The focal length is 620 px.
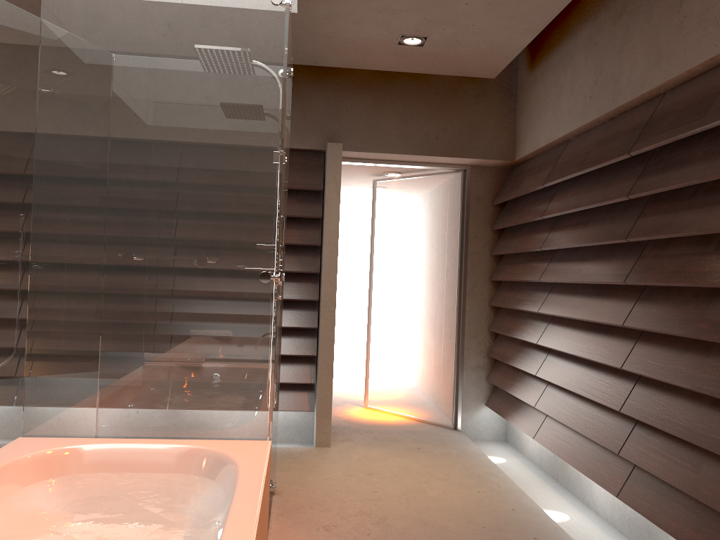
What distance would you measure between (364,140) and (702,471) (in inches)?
116

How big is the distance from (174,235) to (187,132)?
39 centimetres

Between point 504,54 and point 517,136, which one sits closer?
point 504,54

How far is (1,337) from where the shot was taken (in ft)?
8.52

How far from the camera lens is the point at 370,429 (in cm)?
462

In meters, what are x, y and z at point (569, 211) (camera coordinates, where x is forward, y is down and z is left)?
(3.35, -0.32, -1.13)

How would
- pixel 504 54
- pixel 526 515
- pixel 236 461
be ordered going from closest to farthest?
pixel 236 461
pixel 526 515
pixel 504 54

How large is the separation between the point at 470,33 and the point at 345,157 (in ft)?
4.72

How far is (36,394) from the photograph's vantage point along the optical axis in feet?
7.43

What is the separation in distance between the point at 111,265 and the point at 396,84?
2.73m

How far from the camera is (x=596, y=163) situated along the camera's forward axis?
10.1 ft

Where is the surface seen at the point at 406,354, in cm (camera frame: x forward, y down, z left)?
(506, 69, -38)

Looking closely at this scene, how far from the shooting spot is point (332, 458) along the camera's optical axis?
385cm

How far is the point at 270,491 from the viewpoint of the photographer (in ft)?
8.00

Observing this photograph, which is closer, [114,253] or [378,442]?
[114,253]

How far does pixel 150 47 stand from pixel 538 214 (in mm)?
2444

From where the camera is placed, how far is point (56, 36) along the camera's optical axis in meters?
2.28

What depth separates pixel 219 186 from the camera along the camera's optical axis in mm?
2333

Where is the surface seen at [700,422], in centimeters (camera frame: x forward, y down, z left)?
(226, 55, -123)

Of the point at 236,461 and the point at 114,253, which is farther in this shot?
the point at 114,253

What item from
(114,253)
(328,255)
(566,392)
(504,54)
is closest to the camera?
(114,253)

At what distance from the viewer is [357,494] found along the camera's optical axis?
3223 millimetres

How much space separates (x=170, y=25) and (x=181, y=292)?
0.99m
